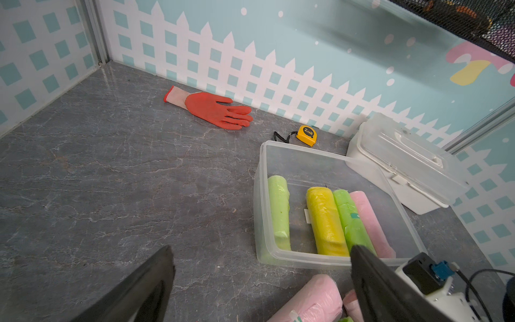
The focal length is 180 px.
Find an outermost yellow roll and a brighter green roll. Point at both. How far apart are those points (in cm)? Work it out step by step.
Outermost yellow roll: at (326, 225), depth ≈ 32.9 cm
Brighter green roll: at (356, 236), depth ≈ 33.5 cm
Gap across the image ≈ 6.3 cm
Depth gap = 33.5 - 32.9 = 0.6 cm
Straight-line distance = sqrt(gap across the image^2 + depth gap^2) = sqrt(6.3^2 + 0.6^2) = 6.3 cm
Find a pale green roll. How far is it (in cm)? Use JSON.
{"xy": [278, 186], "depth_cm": 34.3}
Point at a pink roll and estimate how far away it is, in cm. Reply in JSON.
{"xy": [317, 303], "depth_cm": 24.6}
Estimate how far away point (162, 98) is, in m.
0.465
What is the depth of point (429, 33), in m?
0.460
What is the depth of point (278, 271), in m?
0.300
